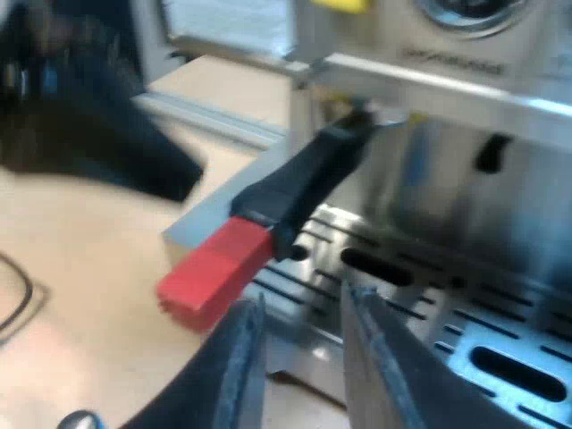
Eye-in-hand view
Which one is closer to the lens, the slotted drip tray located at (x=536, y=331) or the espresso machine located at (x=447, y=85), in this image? espresso machine
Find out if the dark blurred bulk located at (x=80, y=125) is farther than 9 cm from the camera yes
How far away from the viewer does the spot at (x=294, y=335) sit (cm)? 35.3
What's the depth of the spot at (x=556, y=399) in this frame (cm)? 31.5
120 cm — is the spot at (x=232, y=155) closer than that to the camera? yes
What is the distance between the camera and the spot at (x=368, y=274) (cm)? 38.8
